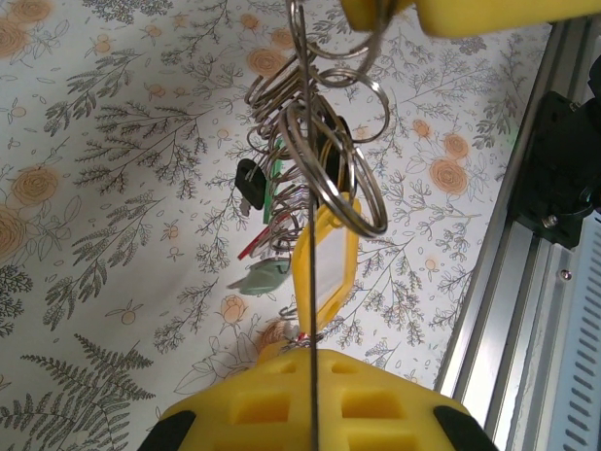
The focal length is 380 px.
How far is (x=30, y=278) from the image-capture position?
23.8 centimetres

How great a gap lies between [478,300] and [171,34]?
35.8 centimetres

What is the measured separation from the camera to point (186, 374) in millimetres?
235

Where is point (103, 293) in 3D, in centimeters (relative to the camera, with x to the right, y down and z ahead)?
(-12.7, 4.4, 24.4)

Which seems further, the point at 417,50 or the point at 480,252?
the point at 417,50

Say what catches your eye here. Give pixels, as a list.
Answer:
- keyring [335, 173]
- yellow tag [328, 261]

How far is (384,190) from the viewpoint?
0.329 m

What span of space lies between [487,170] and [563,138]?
0.074 meters

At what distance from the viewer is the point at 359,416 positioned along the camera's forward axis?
0.072 metres

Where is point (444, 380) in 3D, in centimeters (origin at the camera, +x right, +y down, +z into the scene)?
(10.5, 11.3, 27.1)

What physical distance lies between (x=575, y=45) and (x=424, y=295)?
46.2 cm

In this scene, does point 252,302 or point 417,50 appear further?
point 417,50

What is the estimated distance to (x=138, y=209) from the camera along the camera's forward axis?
27.2 cm

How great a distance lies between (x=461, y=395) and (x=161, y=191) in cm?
26.4

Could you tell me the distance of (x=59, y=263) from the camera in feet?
0.805

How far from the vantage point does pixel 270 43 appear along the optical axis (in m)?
0.373

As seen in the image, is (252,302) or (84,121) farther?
(84,121)

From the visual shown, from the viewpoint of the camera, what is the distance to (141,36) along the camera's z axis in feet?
1.113
